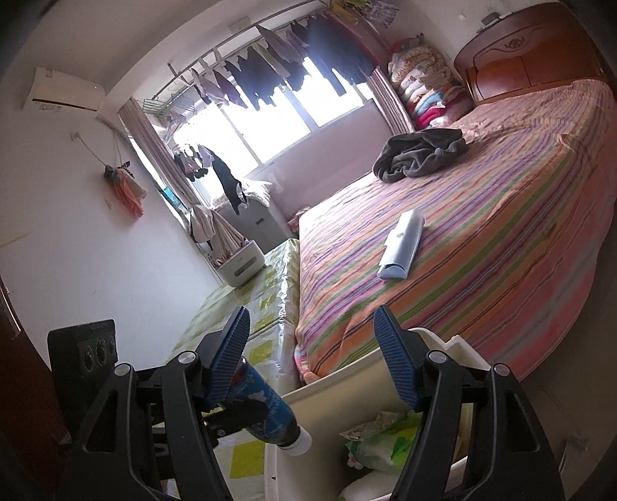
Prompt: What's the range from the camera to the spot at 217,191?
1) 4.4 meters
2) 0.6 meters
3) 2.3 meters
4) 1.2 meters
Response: 3

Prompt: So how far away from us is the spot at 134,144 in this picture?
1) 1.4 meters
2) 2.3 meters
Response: 1

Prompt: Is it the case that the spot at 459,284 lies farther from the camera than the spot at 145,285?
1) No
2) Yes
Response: 1

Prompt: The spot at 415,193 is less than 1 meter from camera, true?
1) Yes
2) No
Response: 1

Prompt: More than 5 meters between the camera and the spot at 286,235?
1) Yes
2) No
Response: 2

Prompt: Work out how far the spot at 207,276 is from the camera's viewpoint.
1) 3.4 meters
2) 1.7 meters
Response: 2

